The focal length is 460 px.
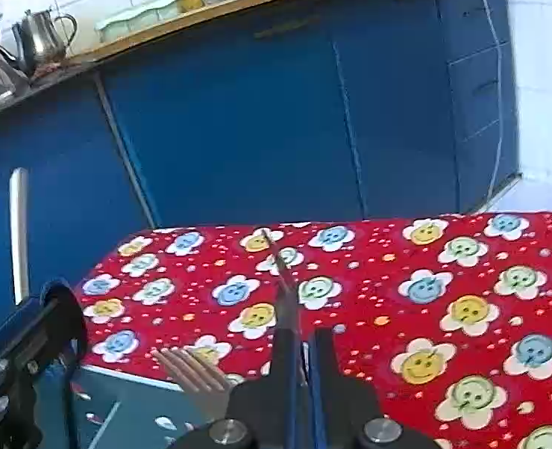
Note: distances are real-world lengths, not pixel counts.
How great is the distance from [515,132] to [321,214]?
878mm

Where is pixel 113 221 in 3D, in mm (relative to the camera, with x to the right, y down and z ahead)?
(-275, -5, 742)

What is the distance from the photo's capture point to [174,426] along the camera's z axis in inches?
7.36

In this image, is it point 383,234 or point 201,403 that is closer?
point 201,403

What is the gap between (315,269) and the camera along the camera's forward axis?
0.39 m

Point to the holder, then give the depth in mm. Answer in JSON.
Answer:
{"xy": [118, 410], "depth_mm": 191}

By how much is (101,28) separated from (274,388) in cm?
113.3

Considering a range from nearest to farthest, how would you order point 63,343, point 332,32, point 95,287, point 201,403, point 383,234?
point 201,403 < point 63,343 < point 383,234 < point 95,287 < point 332,32

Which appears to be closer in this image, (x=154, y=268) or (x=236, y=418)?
(x=236, y=418)

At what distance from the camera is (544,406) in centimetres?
21.4

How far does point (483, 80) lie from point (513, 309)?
1141mm

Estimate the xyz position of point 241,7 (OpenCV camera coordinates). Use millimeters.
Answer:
(-63, -373, 725)

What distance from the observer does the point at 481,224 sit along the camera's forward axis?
37.4 centimetres

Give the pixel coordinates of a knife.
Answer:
[283, 282]

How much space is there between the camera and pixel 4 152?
0.60m

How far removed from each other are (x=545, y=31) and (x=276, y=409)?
1.49 m

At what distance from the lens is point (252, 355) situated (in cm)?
32.2

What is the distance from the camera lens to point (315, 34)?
0.85 m

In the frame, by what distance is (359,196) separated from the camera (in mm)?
1055
